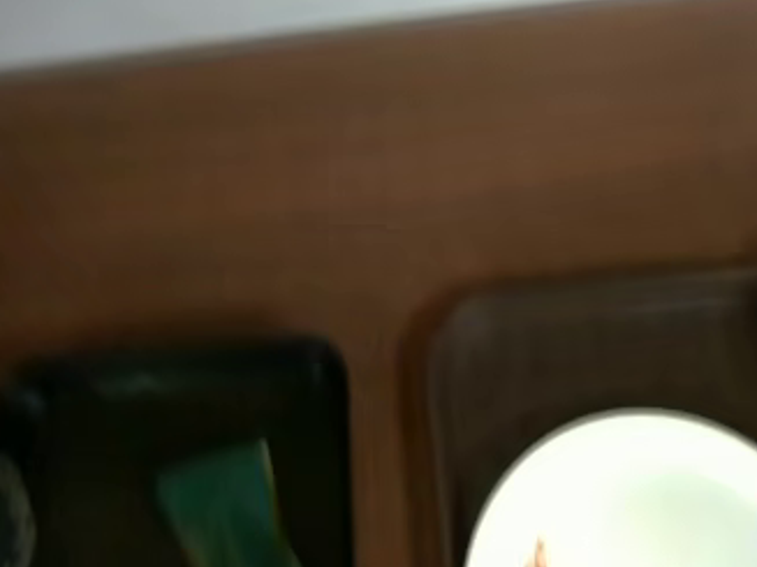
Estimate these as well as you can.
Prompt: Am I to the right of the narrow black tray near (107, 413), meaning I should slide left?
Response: yes

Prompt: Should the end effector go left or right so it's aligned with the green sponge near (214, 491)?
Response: left

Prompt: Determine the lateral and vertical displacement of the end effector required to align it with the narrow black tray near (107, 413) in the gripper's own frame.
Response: 16.8 centimeters to the left, 20.8 centimeters down

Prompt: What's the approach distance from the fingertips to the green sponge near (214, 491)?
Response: approximately 22.3 centimeters

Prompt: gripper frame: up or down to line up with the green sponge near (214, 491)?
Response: down

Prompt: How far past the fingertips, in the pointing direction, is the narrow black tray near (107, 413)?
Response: approximately 26.2 centimeters

